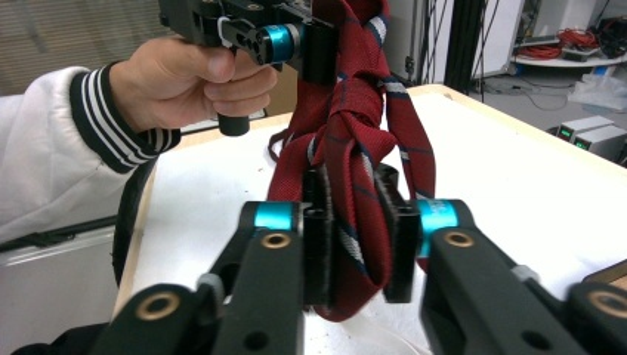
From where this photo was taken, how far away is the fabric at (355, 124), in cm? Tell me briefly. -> The estimated depth of the fabric at (355, 124) from the camera is 9 centimetres.
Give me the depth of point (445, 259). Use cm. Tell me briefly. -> The depth of point (445, 259) is 6 centimetres.
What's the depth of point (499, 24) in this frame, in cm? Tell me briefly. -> Point (499, 24) sits 205 centimetres from the camera.
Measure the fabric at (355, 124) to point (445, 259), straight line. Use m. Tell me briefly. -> The distance of the fabric at (355, 124) from point (445, 259) is about 0.04 metres.
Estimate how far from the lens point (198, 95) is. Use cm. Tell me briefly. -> Point (198, 95) is at a depth of 23 centimetres.
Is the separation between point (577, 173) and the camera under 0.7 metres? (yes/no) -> yes
